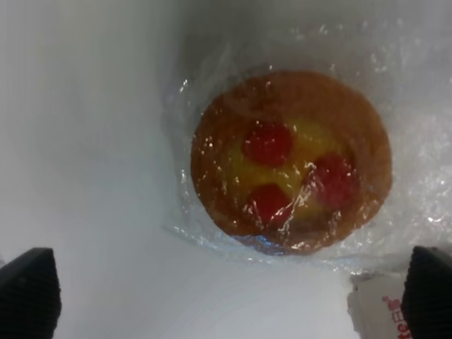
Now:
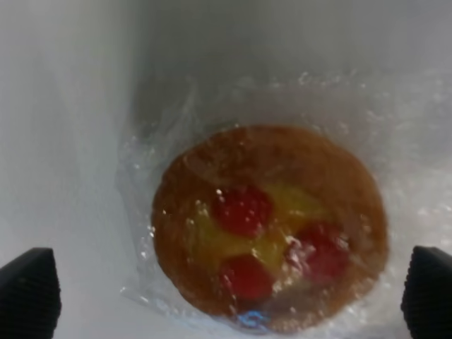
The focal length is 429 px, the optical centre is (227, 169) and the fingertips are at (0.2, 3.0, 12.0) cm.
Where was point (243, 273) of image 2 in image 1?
[267, 198]
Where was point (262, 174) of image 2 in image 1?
[287, 110]
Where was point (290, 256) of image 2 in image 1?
[307, 182]
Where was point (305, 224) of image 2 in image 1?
[321, 153]
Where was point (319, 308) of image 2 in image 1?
[332, 228]
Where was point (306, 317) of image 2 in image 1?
[320, 237]
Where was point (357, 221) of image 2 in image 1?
[365, 150]
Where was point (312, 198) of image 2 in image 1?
[328, 130]
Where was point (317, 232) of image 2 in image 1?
[330, 161]
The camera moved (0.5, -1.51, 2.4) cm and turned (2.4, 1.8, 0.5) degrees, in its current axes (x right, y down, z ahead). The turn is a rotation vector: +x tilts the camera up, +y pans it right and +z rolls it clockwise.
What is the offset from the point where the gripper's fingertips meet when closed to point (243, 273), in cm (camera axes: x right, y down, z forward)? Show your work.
Match in image 1: (267, 198)
Lens distortion: small
Corrected for the turn = (267, 198) rotated by (-2.4, -1.8, -0.5) degrees = (254, 216)
Disparity in y = 216 - 273 = -57 px
Pixels from centre = 216 - 169 = 47 px
Depth = (focal length · move down - pixels from centre · move ahead) / disparity = (429 · (-1.51) - 47 · 2.4) / (-57) = (-647.79 - 112.8) / (-57) = -760.59 / (-57) = 13.3 cm
Right of the camera = (x - centre x) · depth / focal length = (243 - 227) · 13.3 / 429 = 0.5 cm
Down from the camera = (y - centre y) · depth / focal length = (273 - 169) · 13.3 / 429 = 3.2 cm
Offset = (right, down, depth) - fingertips = (0.5, 3.2, 13.3) - (0.2, 3.0, 12.0) = (0.3, 0.2, 1.3) cm
Between the fingers? maybe
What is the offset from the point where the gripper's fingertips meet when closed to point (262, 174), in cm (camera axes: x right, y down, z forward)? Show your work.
Match in image 1: (287, 110)
Lens distortion: small
Corrected for the turn = (287, 110) rotated by (-2.4, -1.8, -0.5) degrees = (273, 128)
Disparity in y = 128 - 174 = -46 px
Pixels from centre = 128 - 169 = -41 px
Depth = (focal length · move down - pixels from centre · move ahead) / disparity = (429 · (-1.51) - (-41) · 2.4) / (-46) = (-647.79 - (-98.4)) / (-46) = -549.39 / (-46) = 11.9 cm
Right of the camera = (x - centre x) · depth / focal length = (262 - 227) · 11.9 / 429 = 1.0 cm
Down from the camera = (y - centre y) · depth / focal length = (174 - 169) · 11.9 / 429 = 0.1 cm
Offset = (right, down, depth) - fingertips = (1.0, 0.1, 11.9) - (0.2, 3.0, 12.0) = (0.8, -2.9, -0.1) cm
Between the fingers? no
